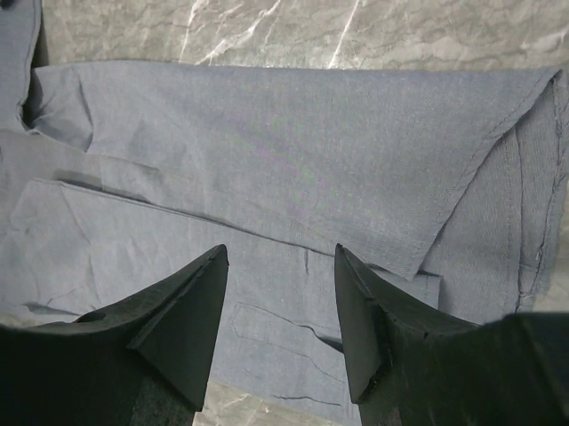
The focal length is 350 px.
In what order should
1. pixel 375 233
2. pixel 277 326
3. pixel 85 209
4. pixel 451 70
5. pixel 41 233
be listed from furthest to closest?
pixel 41 233
pixel 85 209
pixel 277 326
pixel 375 233
pixel 451 70

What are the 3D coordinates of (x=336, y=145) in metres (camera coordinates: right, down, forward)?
(0.027, -0.040, 0.213)

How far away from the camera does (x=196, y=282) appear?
0.337 ft

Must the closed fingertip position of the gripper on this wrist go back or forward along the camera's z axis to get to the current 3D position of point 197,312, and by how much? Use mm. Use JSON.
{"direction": "back", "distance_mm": 46}

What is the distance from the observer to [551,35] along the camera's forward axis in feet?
0.519

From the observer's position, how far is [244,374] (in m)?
0.286

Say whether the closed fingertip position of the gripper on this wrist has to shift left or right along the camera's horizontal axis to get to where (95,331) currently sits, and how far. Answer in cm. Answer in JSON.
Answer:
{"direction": "left", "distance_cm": 2.7}

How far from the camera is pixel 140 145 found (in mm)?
275

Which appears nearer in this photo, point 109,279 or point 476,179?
point 476,179

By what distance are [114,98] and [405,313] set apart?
0.283 metres

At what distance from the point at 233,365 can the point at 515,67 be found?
280mm

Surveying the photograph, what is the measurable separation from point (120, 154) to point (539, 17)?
0.288m

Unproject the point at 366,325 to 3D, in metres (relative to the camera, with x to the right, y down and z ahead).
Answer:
(0.018, 0.027, 0.082)

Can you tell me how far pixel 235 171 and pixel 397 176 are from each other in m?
0.111

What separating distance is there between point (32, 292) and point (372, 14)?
459 millimetres

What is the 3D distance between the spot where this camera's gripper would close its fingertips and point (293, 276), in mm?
100

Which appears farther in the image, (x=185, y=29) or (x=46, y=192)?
(x=46, y=192)

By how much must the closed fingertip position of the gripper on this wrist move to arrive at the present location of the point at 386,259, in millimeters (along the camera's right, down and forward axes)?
(63, 11, 64)

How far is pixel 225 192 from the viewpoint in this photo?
254 mm

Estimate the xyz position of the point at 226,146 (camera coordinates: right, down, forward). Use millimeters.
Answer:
(-45, -45, 244)

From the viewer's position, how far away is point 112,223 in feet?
1.036

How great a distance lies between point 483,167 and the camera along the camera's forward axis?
18.1 cm

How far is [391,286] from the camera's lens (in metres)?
0.099

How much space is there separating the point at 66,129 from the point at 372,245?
287 mm

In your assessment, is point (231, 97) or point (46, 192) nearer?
point (231, 97)

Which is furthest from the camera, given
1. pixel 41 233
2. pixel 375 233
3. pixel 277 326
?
pixel 41 233

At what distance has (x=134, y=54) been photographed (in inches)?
10.40
